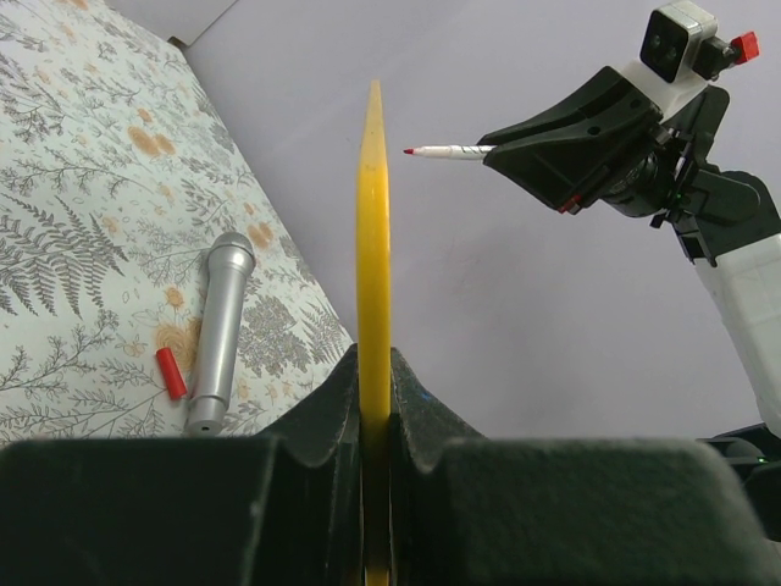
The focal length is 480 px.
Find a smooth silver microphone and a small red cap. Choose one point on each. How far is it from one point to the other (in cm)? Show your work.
Smooth silver microphone: pixel (220, 330), depth ≈ 41.8 cm
Small red cap: pixel (171, 374), depth ≈ 37.0 cm
Gap in the image plane ≈ 3.8 cm
Depth gap = 41.8 − 37.0 = 4.8 cm
Straight-line distance = √(gap in the image plane² + depth gap²) = √(3.8² + 4.8²) = 6.1 cm
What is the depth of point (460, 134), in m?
0.724
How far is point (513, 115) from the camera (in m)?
0.704
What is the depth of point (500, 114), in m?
0.708
